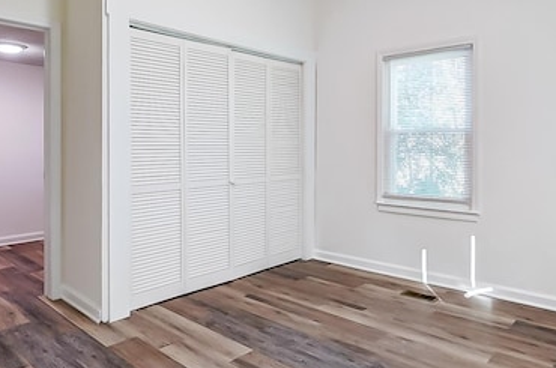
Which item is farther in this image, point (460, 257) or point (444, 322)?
point (460, 257)

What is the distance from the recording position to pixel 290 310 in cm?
322

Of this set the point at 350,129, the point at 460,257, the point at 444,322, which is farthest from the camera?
the point at 350,129

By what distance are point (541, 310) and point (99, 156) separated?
3.31 m

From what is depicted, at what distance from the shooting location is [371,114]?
155 inches

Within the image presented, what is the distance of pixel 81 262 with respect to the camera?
3.31m

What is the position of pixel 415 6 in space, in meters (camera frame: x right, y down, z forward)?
(1.22, -1.57, 3.52)

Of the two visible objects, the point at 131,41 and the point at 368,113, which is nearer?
the point at 131,41

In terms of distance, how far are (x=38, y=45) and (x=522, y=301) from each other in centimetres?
538

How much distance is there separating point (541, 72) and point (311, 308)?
2.43 m

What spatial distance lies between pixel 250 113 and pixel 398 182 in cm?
153

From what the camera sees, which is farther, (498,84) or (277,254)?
(277,254)

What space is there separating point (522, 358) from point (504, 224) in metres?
1.10

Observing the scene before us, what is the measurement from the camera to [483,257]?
3294mm

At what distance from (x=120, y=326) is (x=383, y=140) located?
2.58m

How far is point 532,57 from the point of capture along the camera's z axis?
2.89 m

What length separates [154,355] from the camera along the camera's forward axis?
8.55ft

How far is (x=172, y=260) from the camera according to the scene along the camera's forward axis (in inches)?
137

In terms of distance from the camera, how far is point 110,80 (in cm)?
297

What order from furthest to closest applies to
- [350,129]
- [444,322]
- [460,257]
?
1. [350,129]
2. [460,257]
3. [444,322]

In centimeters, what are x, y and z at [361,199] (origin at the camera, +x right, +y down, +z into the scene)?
(83, 14, 411)

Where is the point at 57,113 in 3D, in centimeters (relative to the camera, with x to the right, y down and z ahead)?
(-171, -57, 346)

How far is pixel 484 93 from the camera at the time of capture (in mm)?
3158
